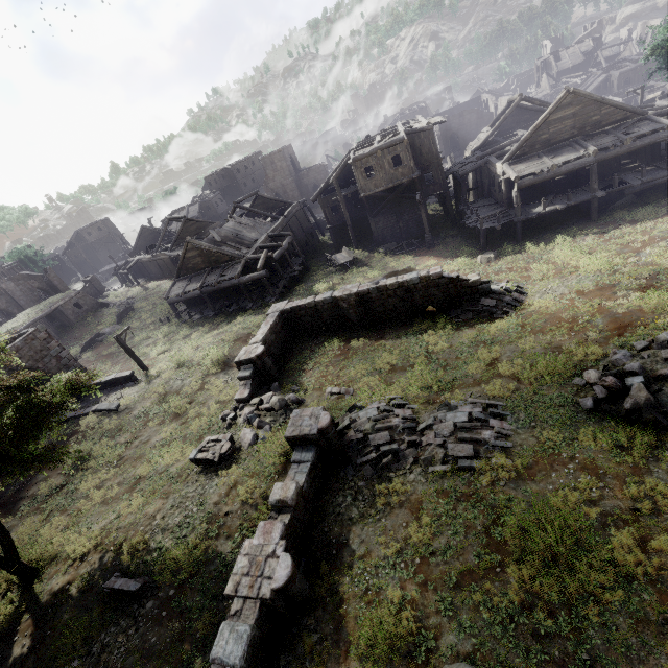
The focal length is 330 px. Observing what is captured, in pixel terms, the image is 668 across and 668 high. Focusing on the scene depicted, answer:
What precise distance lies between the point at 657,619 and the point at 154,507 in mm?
14420

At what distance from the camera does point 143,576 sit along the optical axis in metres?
10.2

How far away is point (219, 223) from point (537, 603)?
163 feet

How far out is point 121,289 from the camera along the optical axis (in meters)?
51.7

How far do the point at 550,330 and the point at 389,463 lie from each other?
9.17 metres

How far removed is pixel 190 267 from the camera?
32.0 metres

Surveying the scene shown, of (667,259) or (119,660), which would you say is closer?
(119,660)

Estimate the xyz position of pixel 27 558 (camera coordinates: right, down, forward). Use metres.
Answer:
(-11.36, 8.34, 12.38)

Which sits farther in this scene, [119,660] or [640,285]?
[640,285]

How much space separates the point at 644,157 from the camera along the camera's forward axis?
22.5 metres

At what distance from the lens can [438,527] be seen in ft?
28.9

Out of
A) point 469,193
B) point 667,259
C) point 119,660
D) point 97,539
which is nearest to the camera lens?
point 119,660

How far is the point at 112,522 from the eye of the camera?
13.0 metres

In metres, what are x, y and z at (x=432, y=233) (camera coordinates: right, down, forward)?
(9.50, -9.70, 32.16)

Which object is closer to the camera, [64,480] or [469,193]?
[64,480]

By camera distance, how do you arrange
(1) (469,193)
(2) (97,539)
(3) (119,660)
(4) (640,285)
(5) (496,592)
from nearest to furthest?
(5) (496,592), (3) (119,660), (2) (97,539), (4) (640,285), (1) (469,193)

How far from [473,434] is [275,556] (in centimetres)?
675

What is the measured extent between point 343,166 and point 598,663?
32.2 meters

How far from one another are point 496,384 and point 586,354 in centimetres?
329

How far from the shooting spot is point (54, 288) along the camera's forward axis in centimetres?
4447

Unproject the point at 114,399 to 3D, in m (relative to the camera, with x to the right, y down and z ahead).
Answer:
(-13.58, 4.03, 20.64)

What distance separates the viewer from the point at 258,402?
15930 mm

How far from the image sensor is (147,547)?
11375 millimetres
